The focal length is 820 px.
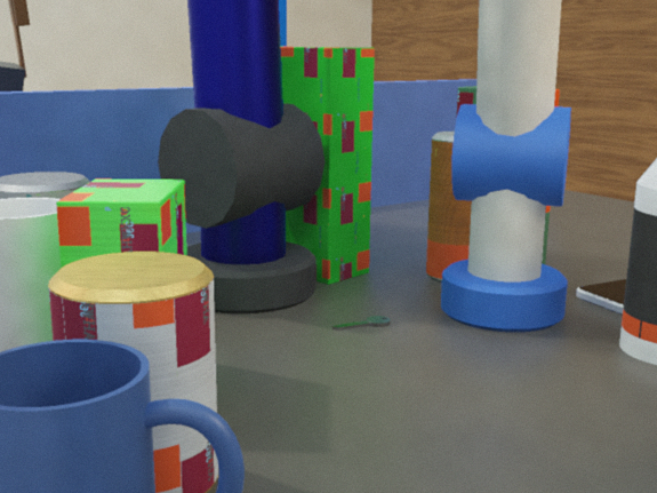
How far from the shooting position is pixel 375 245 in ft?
2.91

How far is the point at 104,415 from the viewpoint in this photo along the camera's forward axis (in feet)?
0.94

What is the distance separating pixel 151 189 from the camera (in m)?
0.50

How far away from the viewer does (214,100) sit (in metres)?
0.64

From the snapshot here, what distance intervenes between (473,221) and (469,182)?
0.04m

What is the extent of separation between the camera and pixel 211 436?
309 mm

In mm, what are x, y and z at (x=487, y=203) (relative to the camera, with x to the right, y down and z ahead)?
(121, -33, 623)

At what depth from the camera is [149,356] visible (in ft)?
1.15

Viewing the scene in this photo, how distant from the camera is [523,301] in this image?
61.2 cm

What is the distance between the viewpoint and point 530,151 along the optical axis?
0.59 meters

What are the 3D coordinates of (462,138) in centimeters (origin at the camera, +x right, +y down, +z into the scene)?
(10.0, -8.0, 60.9)

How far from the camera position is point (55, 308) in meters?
0.36

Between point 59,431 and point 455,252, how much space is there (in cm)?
50.0

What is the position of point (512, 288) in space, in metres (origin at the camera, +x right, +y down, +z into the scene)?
(0.138, 0.032, 0.613)
